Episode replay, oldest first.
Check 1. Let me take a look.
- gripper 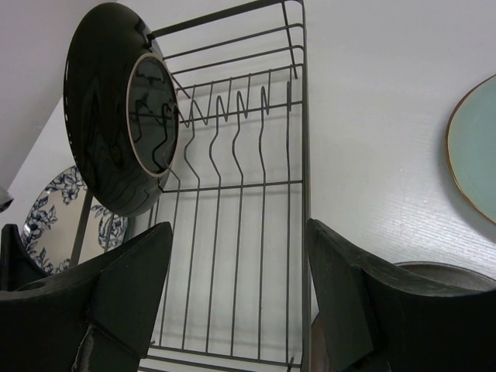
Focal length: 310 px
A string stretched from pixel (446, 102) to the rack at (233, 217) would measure 286mm.
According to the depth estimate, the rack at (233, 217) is 393mm from the camera.
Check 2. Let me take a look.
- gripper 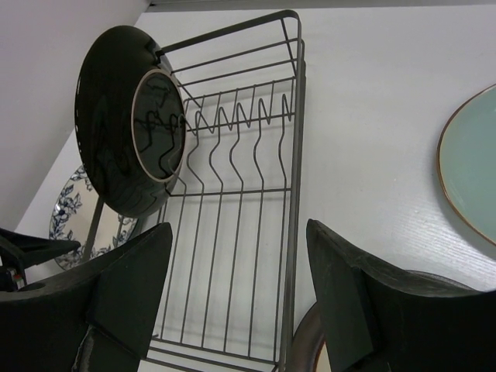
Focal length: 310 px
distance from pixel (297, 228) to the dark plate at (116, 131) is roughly 225mm
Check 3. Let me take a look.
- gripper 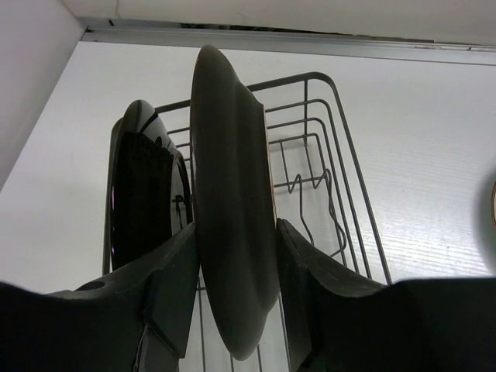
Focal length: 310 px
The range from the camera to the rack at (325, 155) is 405mm.
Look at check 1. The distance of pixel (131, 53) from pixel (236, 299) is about 287mm.
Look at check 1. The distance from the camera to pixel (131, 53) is 301mm.
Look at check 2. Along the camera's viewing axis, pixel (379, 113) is 386mm out.
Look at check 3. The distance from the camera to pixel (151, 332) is 80mm.
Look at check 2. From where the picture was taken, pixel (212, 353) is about 364mm away.
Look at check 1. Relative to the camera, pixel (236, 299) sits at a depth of 357mm.
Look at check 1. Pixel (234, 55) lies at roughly 489mm from the camera.
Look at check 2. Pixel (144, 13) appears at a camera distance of 715mm.
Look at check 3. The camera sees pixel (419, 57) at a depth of 431mm.
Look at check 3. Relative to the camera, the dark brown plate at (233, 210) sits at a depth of 137mm.
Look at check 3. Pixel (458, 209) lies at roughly 348mm from the camera.
